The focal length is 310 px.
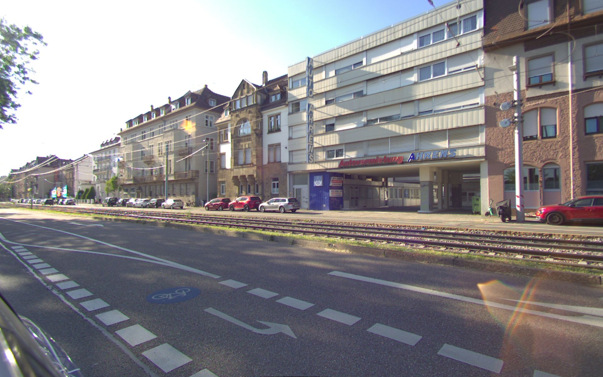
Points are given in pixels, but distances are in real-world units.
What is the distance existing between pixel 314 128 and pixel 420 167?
11.6 m

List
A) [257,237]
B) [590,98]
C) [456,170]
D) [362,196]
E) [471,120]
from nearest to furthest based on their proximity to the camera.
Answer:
[257,237]
[590,98]
[471,120]
[456,170]
[362,196]

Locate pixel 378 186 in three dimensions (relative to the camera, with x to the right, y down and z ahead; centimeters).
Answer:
(1026, -14, 3926)

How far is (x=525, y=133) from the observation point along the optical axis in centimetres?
2124

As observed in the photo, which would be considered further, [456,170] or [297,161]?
[297,161]

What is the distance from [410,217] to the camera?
78.1 feet

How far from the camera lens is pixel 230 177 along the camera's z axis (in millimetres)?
43019

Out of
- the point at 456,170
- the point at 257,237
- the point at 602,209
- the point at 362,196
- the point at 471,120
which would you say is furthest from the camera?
the point at 362,196

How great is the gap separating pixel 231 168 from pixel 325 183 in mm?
14701

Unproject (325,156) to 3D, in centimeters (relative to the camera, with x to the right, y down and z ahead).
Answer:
(299, -309, 3230)

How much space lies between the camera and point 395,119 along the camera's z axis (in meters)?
27.4

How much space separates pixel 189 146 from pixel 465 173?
3980 cm

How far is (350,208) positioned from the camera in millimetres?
34270

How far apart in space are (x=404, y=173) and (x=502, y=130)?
1255 cm

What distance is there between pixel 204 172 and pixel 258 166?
15890 millimetres

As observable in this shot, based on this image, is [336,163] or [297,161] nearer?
[336,163]

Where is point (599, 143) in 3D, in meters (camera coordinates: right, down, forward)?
(18.00, -2.53, 18.66)

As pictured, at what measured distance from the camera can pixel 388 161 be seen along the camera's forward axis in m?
27.2

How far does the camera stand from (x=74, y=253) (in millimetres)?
7980

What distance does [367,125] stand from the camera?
29.1m

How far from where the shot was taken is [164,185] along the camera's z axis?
5602 centimetres

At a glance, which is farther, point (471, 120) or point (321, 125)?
point (321, 125)

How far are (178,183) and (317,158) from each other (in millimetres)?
29446
